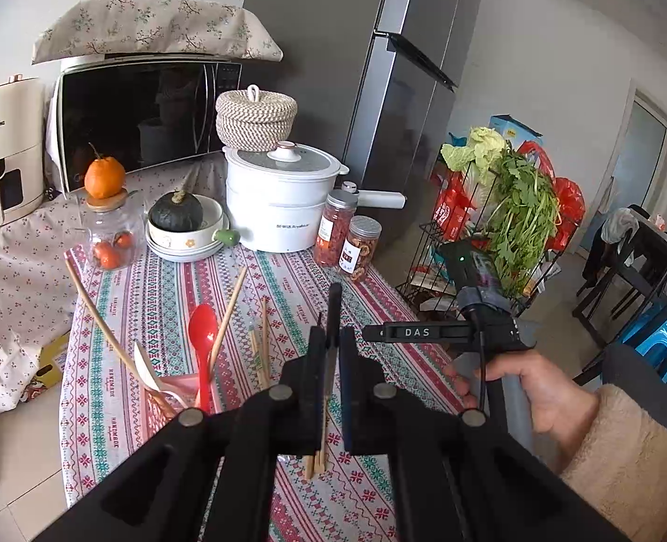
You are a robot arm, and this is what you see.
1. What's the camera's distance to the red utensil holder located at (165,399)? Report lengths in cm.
22.2
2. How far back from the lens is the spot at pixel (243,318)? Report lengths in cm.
42.7
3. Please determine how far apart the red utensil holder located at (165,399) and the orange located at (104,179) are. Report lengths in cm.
37.1
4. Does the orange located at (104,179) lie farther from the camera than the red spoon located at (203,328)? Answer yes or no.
yes
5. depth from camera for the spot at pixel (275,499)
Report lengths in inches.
9.1
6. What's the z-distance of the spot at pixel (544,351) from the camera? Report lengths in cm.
103.5
